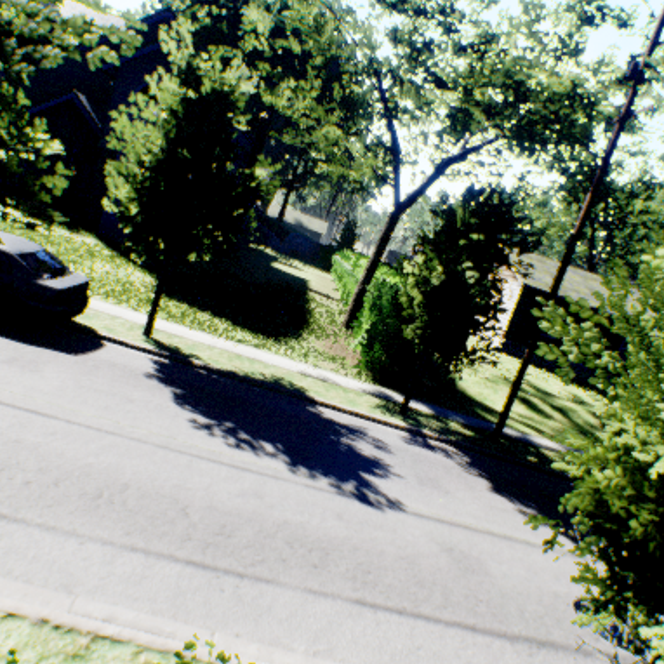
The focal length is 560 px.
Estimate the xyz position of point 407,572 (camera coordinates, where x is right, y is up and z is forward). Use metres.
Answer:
(1.03, -3.29, 7.50)

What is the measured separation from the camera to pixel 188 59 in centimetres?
1291

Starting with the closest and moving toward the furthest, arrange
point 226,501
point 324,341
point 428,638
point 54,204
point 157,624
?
point 157,624 → point 428,638 → point 226,501 → point 324,341 → point 54,204

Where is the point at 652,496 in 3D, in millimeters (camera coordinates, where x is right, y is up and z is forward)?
(2089, -1074, 3580)

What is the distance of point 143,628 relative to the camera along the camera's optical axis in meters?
5.13

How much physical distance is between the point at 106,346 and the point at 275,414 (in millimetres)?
4296

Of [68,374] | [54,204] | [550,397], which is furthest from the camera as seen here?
[54,204]

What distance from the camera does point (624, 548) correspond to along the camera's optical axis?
395cm

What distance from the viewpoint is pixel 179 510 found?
7217 millimetres

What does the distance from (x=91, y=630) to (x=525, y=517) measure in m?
8.55

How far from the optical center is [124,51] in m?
4.31

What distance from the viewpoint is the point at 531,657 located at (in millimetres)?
6525

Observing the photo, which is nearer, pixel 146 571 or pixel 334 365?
pixel 146 571

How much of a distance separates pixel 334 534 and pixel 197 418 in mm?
3820

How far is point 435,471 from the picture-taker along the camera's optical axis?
11742 millimetres

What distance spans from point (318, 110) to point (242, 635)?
61.1 feet

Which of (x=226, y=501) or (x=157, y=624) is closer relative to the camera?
(x=157, y=624)

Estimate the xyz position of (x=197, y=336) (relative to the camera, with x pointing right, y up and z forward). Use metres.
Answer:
(-3.88, -0.15, 16.07)

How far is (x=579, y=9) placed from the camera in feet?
52.2

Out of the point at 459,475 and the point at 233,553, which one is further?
the point at 459,475

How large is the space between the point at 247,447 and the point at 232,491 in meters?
1.72

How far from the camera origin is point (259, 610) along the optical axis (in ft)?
19.2

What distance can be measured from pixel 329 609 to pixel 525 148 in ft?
62.1
